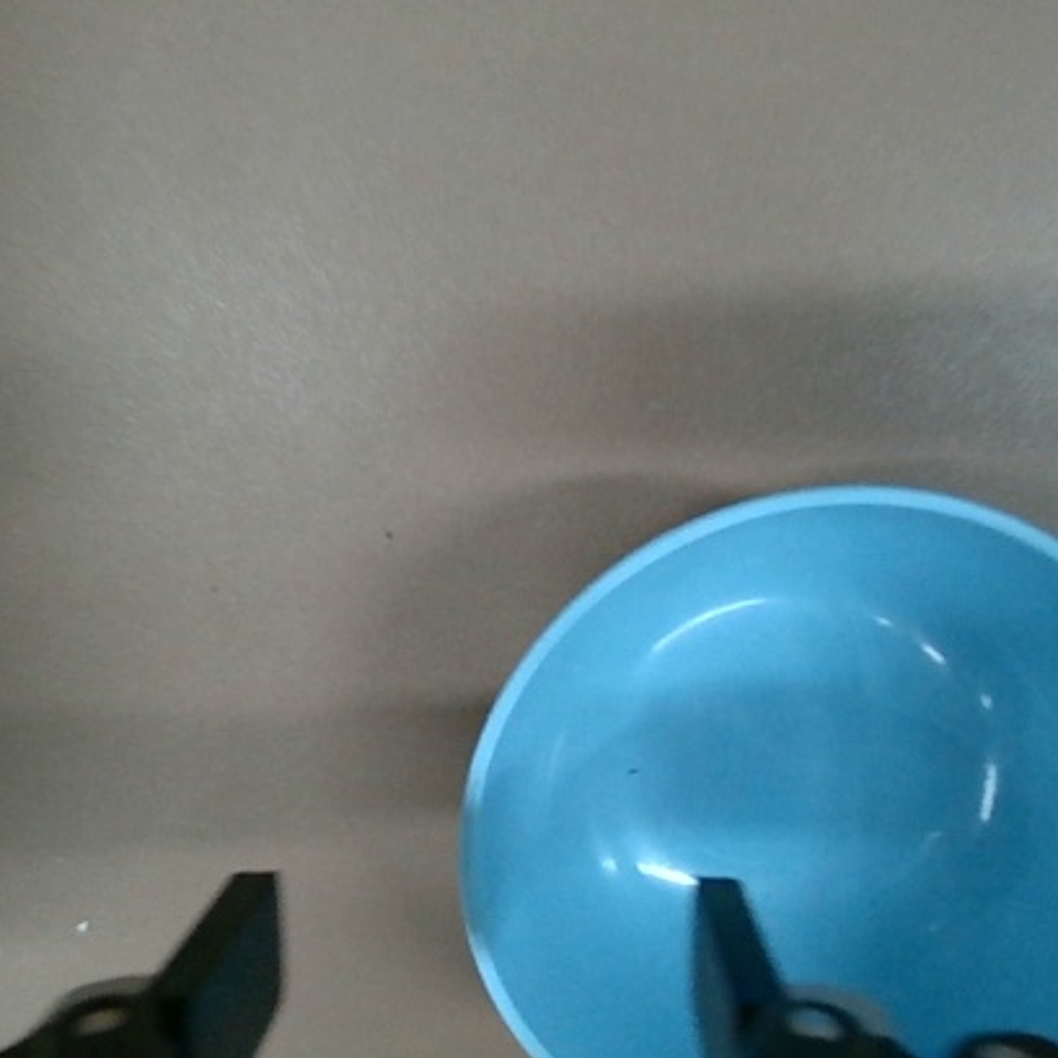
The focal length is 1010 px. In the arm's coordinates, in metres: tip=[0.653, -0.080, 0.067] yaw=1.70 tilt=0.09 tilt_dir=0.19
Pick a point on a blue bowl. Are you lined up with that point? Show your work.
Blue bowl: at (875, 704)
Going straight down, the gripper lands at: (487, 919)
Gap right in the image ≈ 0.082 m
Gap up in the image ≈ 0.025 m
Image right, in the arm's axes = (cos(yaw), sin(yaw)) = (cos(1.70), sin(1.70)) = (-0.129, 0.992)
Image up, in the arm's axes = (-sin(yaw), cos(yaw)) = (-0.992, -0.129)
Move = gap right · image right + gap up · image up = 0.082 · (-0.129, 0.992) + 0.025 · (-0.992, -0.129) = (-0.035, 0.078) m
Target = tip + move = (0.653, -0.080) + (-0.035, 0.078) = (0.618, -0.002) m
Distance to move = √((-0.035)² + 0.078²) = 0.085 m
Lined up (within 0.02 m)? 0.085 ≥ 0.02, so no
